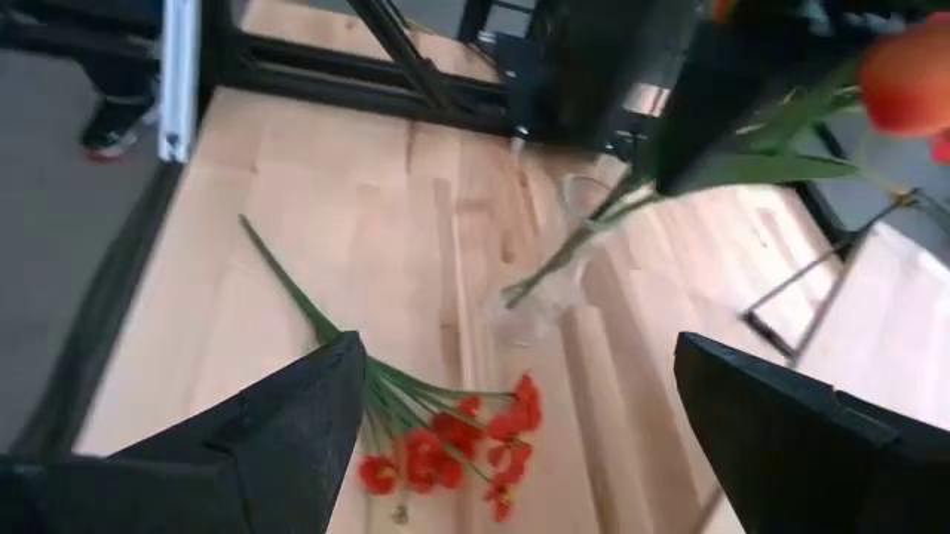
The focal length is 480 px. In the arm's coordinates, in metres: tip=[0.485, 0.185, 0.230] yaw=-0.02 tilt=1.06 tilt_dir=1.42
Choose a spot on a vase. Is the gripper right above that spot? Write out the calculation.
Vase: pixel (526, 319)
Going straight down, the gripper lands: below the image
Offset right in the image: about 0.081 m
Offset up in the image: about 0.171 m
Image right, in the arm's axes = (cos(yaw), sin(yaw)) = (cos(-0.02), sin(-0.02)) = (1.000, -0.020)
Image up, in the arm's axes = (-sin(yaw), cos(yaw)) = (0.020, 1.000)
Move = offset right * image right + offset up * image up = 0.081 * (1.000, -0.020) + 0.171 * (0.020, 1.000) = (0.084, 0.169) m
New position = tip + move = (0.485, 0.185) + (0.084, 0.169) = (0.569, 0.354) m
Length of the move = sqrt(0.084^2 + 0.169^2) = 0.189 m
Lined up (within 0.02 m)? 0.189 >= 0.02, so no
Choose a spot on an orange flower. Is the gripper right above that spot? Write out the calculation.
Orange flower: pixel (377, 467)
Going straight down, the gripper lands: below the image
Offset right in the image: about -0.027 m
Offset up in the image: about 0.035 m
Image right, in the arm's axes = (cos(yaw), sin(yaw)) = (cos(-0.02), sin(-0.02)) = (1.000, -0.020)
Image up, in the arm's axes = (-sin(yaw), cos(yaw)) = (0.020, 1.000)
Move = offset right * image right + offset up * image up = -0.027 * (1.000, -0.020) + 0.035 * (0.020, 1.000) = (-0.026, 0.036) m
New position = tip + move = (0.485, 0.185) + (-0.026, 0.036) = (0.459, 0.221) m
Length of the move = sqrt((-0.026)^2 + 0.036^2) = 0.044 m
Lined up (within 0.02 m)? 0.044 >= 0.02, so no
